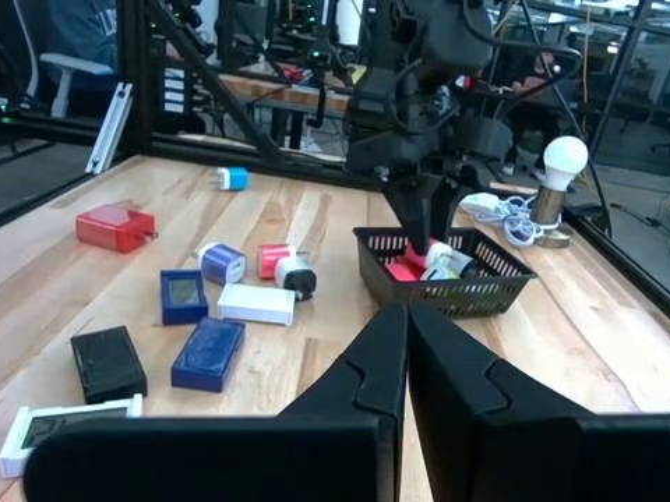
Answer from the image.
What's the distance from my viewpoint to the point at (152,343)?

~13.9 in.

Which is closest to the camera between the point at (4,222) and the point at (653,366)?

The point at (653,366).

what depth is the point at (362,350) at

~3.1 in.

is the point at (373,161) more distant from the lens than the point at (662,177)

No.

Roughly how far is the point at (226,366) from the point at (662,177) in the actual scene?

~193.7 in.

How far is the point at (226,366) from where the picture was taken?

~12.6 in.

